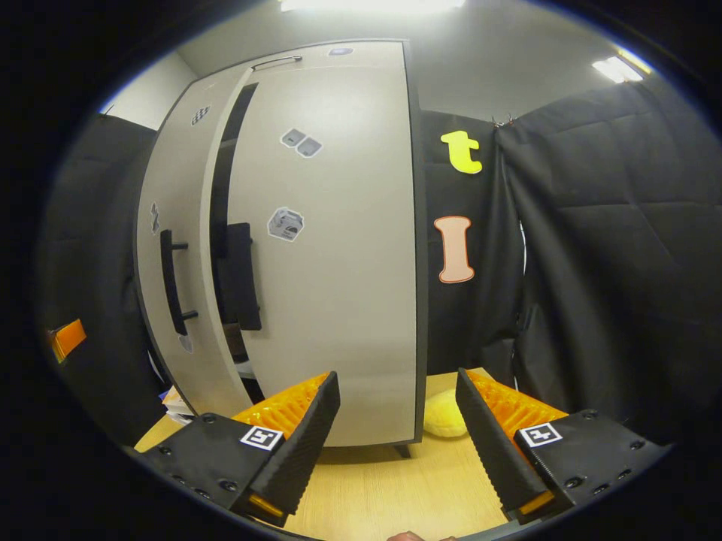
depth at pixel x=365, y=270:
297 mm
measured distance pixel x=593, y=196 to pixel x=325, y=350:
864 mm
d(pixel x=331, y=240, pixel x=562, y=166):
862 mm
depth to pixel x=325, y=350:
308 mm
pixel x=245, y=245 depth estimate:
257 mm
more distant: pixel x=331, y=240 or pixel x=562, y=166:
Pixel x=562, y=166
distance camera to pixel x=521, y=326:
822 mm
